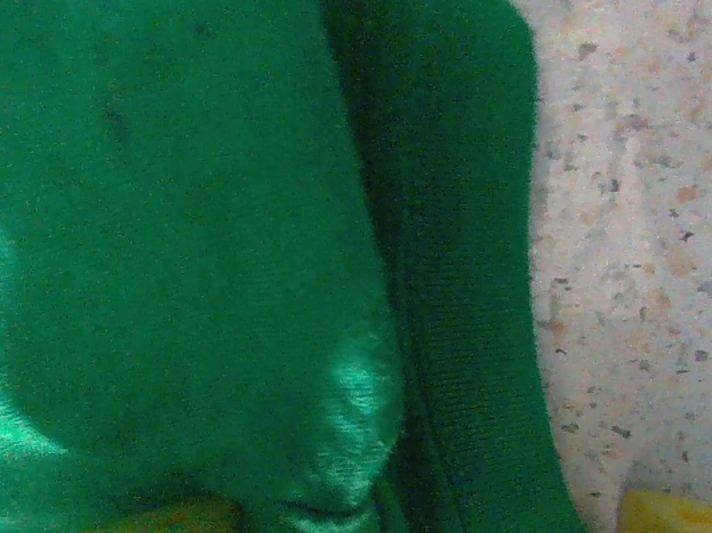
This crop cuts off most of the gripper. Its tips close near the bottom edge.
<question>How much should the hand move up or down, in its own frame, to line up with the green cloth at x=262, y=292?</question>
<answer>Up by 1.7 in</answer>
<question>By how much, and which way, is the green cloth at x=262, y=292 off to the side of the gripper?</question>
<answer>Left by 0.9 in</answer>
